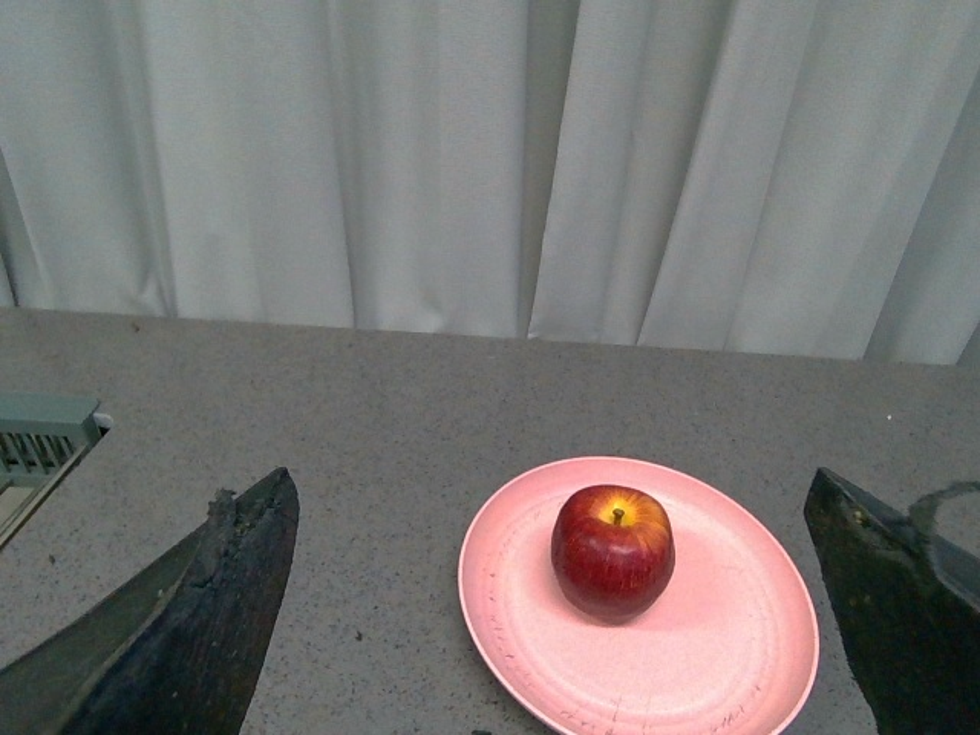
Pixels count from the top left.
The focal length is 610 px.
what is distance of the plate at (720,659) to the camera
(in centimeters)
37.4
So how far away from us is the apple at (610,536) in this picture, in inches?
14.2
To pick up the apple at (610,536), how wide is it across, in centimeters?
7.3
